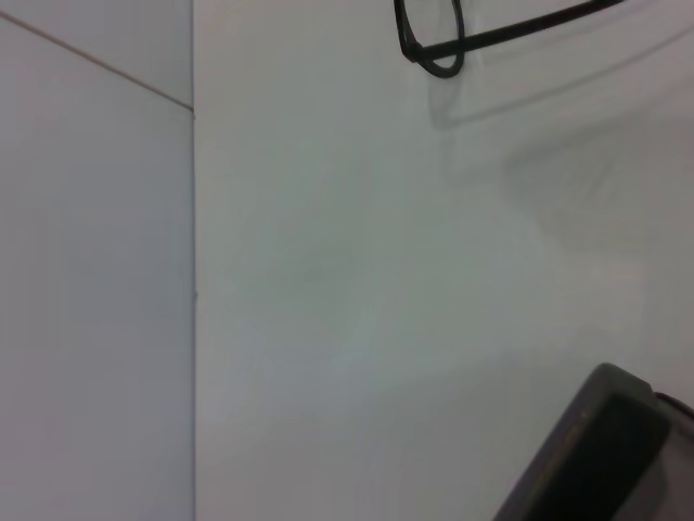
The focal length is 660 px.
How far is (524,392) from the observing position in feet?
0.87

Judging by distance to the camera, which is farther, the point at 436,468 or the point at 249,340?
the point at 249,340

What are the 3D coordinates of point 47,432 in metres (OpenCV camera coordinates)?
(-0.144, 0.083, 0.328)

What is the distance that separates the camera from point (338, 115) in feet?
1.24

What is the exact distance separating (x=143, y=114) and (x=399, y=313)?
23.4 cm

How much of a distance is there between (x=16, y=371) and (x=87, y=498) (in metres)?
0.07

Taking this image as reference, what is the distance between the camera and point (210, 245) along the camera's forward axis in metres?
0.43

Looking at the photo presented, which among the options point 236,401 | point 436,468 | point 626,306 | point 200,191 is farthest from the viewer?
point 200,191

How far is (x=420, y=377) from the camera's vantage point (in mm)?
301

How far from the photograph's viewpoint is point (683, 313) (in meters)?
0.23

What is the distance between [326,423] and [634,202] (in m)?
0.18

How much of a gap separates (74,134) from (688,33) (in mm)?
321

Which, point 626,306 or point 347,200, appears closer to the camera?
point 626,306

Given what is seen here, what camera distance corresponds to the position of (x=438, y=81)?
1.098 ft

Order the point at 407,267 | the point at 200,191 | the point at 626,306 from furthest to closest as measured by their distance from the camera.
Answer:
1. the point at 200,191
2. the point at 407,267
3. the point at 626,306

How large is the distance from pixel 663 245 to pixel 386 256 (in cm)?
12.8

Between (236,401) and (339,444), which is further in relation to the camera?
(236,401)

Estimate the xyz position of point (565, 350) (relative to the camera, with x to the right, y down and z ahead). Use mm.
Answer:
(88, 34, 259)

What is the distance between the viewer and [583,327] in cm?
25.7

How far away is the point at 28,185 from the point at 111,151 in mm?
62

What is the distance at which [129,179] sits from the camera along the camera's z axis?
41.4 centimetres

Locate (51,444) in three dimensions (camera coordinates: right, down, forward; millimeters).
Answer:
(-142, 89, 328)

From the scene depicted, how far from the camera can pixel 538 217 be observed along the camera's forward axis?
0.28 meters
